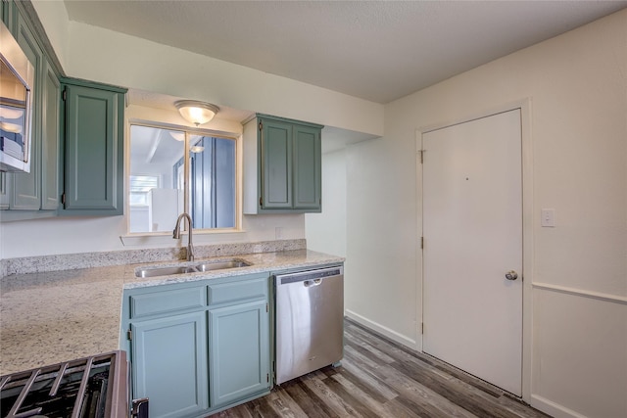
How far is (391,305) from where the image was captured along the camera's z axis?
3033mm

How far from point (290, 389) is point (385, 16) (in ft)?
8.60

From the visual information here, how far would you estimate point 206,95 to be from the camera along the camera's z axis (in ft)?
7.22

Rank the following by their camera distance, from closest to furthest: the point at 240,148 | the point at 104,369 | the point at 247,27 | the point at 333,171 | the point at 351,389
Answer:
the point at 104,369 → the point at 247,27 → the point at 351,389 → the point at 240,148 → the point at 333,171

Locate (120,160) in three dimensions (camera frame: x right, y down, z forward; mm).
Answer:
(-1253, -319, 1901)

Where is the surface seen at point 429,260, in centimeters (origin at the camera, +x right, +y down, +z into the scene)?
(106, 47, 266)

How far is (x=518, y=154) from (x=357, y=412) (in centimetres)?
210

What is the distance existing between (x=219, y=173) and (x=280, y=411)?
1.96 metres

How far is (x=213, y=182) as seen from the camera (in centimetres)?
268

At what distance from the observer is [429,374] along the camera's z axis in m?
2.38

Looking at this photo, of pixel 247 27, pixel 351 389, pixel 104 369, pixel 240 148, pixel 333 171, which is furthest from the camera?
pixel 333 171

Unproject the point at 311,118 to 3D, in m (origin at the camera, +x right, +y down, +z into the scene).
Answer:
(-0.02, -0.83, 2.70)

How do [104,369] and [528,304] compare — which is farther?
[528,304]

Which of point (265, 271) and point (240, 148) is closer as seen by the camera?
point (265, 271)

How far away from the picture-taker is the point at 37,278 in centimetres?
171

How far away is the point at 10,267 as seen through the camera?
1.77 metres

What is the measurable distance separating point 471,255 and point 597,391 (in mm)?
1019

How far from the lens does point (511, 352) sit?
6.90ft

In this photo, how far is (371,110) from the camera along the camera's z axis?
3090mm

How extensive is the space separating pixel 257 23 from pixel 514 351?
2.83 meters

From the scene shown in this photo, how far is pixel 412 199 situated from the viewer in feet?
9.21

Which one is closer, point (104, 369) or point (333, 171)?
point (104, 369)

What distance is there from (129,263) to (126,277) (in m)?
0.44
